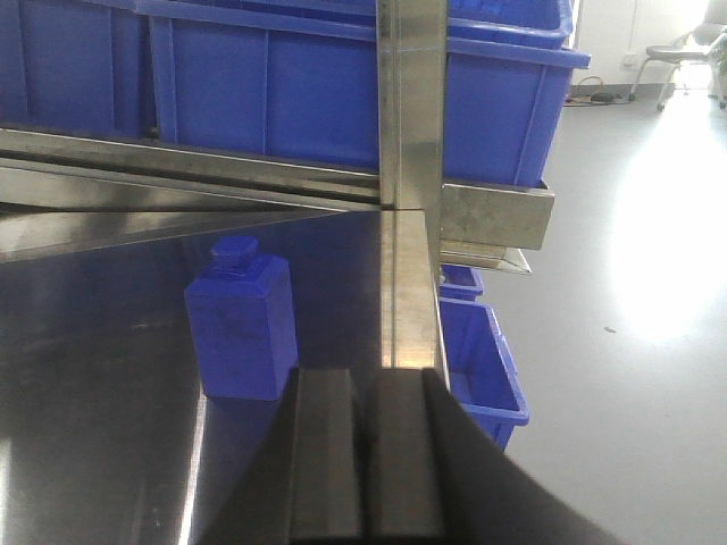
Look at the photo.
1. Taking x to grow rightward, would the offset dx = x_centre - x_object for the blue block at 241,298 be negative or positive?
Positive.
2. If the image were rotated by two quarter turns, would the blue bin at 483,375 sit on the left or right?
Left.
